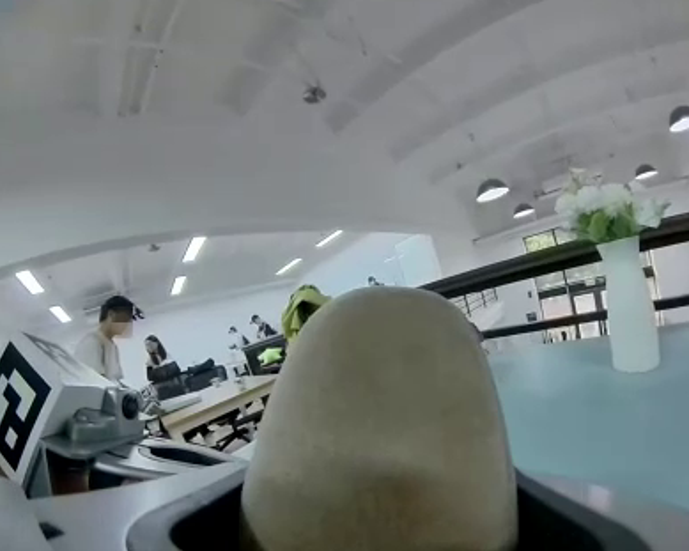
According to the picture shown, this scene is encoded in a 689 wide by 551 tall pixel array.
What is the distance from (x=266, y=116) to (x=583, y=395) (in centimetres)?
378.4

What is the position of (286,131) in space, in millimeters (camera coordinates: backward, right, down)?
(-3315, -744, -1797)

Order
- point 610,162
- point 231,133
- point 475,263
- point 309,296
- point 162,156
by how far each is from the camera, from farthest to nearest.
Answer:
point 475,263 > point 610,162 > point 231,133 > point 162,156 > point 309,296

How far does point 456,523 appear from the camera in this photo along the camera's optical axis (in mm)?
55

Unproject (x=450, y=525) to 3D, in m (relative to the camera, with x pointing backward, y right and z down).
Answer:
(-0.055, 0.031, 0.075)

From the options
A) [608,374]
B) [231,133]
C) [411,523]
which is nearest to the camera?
[411,523]

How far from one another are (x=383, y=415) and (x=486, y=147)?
17.080ft

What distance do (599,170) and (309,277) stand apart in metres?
6.332

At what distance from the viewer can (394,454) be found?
0.069 m

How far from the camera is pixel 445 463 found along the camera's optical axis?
0.215 ft

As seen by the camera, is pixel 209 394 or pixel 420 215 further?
pixel 420 215

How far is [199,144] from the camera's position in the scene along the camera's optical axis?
268.3 cm

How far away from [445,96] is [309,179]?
86.68 inches

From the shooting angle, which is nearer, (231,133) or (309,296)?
(309,296)

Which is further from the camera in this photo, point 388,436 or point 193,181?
point 193,181

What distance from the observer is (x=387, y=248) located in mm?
5765

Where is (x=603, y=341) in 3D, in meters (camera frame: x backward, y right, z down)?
(-0.468, 0.635, 0.128)

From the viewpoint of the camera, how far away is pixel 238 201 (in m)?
2.895

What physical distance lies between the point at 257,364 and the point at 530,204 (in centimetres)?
597.8

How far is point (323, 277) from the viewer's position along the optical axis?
597.7 cm

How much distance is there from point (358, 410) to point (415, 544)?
47 mm

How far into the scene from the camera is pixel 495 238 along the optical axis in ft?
19.184

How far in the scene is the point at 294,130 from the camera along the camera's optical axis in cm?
339.3
